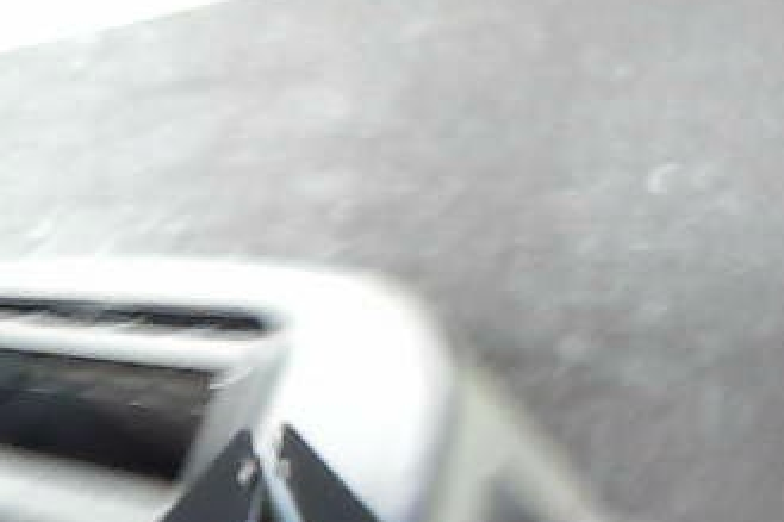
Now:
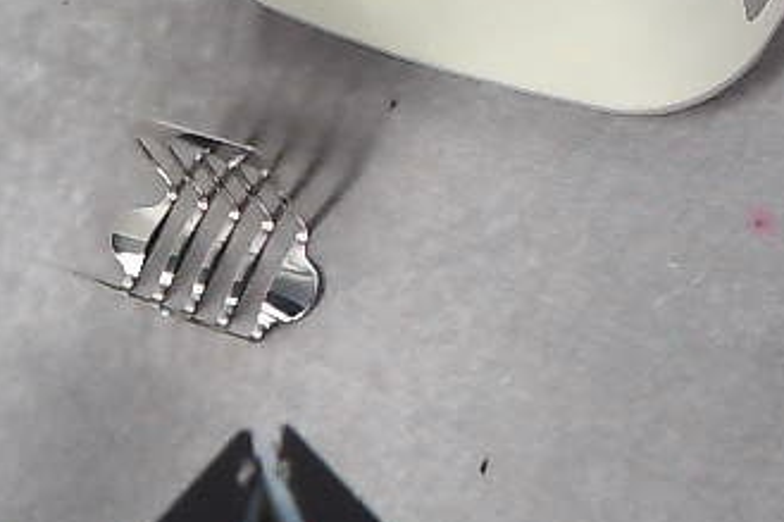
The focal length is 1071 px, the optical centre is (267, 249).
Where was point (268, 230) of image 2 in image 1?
out of view
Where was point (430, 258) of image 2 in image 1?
out of view
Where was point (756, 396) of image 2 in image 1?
out of view
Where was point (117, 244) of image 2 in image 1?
out of view
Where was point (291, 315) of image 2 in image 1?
out of view
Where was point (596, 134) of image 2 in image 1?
out of view
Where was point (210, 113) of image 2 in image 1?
out of view
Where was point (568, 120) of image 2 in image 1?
out of view
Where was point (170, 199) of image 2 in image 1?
out of view
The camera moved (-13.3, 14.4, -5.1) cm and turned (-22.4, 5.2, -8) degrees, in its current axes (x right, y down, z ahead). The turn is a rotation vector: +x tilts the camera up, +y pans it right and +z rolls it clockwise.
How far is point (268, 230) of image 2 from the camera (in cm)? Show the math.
In image 1: out of view, so can't triangulate
Depth ≈ 47.9 cm
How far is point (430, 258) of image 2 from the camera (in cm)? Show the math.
In image 1: out of view, so can't triangulate
Depth ≈ 44.2 cm
